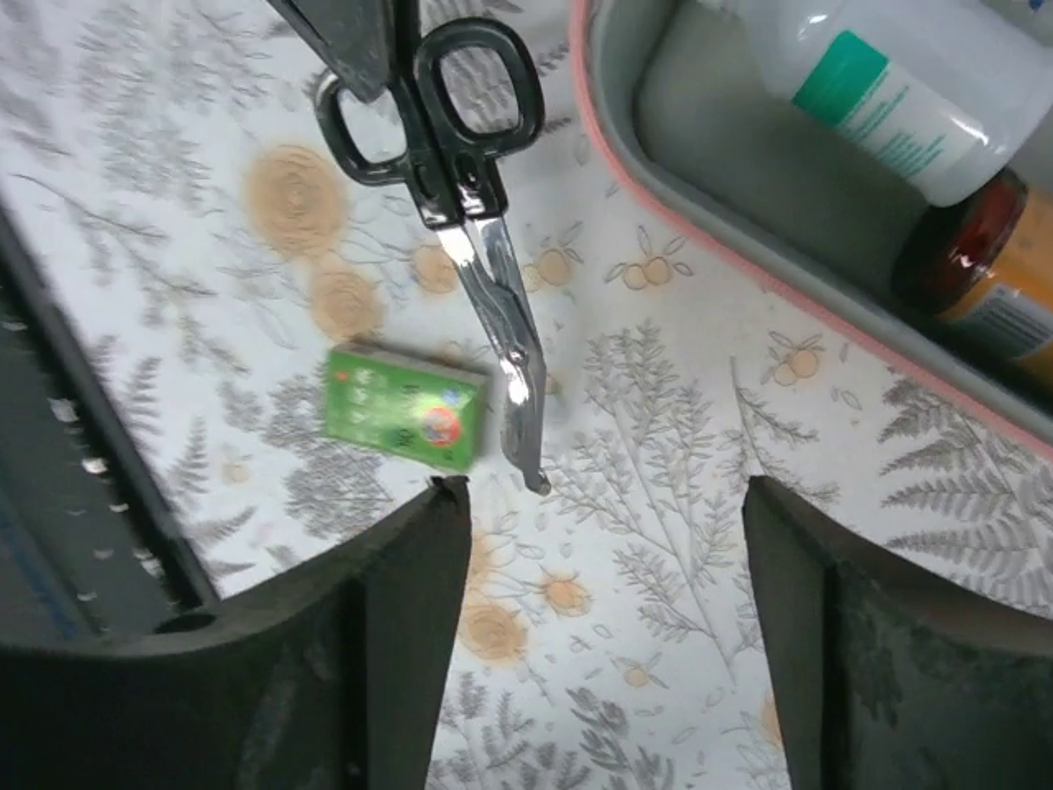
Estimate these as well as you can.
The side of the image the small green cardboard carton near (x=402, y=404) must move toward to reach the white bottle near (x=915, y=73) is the right.
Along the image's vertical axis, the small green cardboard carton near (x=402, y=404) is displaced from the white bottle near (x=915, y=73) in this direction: down.
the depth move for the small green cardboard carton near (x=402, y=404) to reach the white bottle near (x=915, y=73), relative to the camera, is closer
